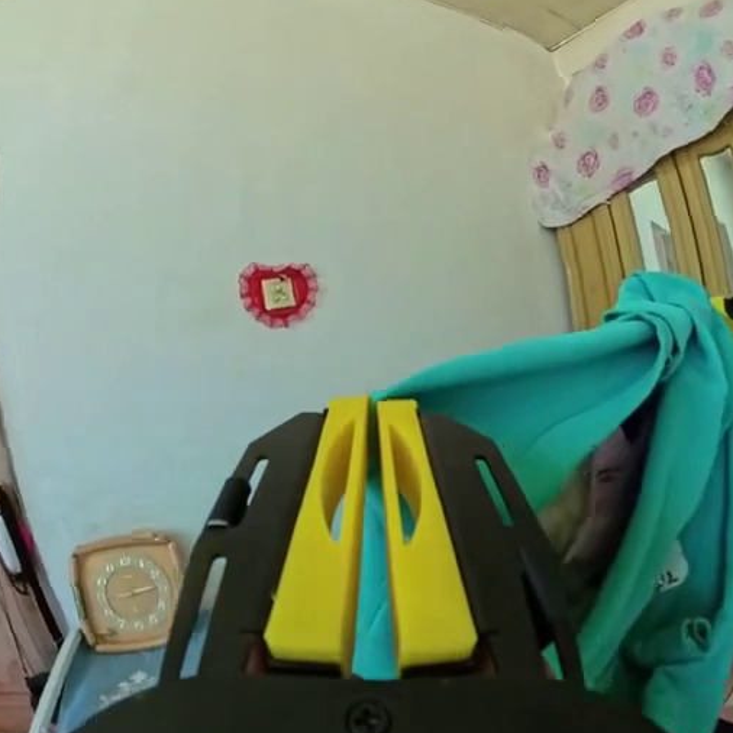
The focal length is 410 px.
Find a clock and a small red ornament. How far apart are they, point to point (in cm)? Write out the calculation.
Clock: at (125, 587), depth ≈ 118.3 cm
Small red ornament: at (274, 297), depth ≈ 140.6 cm
Difference in the image plane ≈ 113.6 cm
Depth difference = 140.6 − 118.3 = 22.3 cm
Total distance = √(difference in the image plane² + depth difference²) = √(113.6² + 22.3²) = 115.8 cm
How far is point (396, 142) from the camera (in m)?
1.523
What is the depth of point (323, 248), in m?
1.459
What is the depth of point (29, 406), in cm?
109.9
